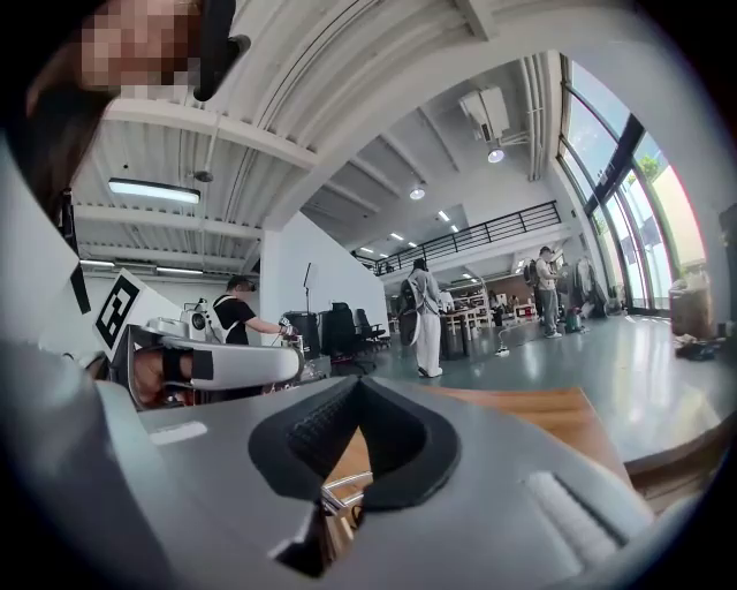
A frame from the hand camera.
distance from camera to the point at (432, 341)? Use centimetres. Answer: 193.1 centimetres
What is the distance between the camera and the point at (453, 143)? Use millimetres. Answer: 4085 millimetres
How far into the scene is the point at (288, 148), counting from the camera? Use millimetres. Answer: 1316 millimetres
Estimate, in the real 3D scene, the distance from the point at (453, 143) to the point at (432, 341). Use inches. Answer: 232.5 inches
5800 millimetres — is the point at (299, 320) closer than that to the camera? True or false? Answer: true
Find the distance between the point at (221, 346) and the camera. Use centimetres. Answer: 8.9 centimetres
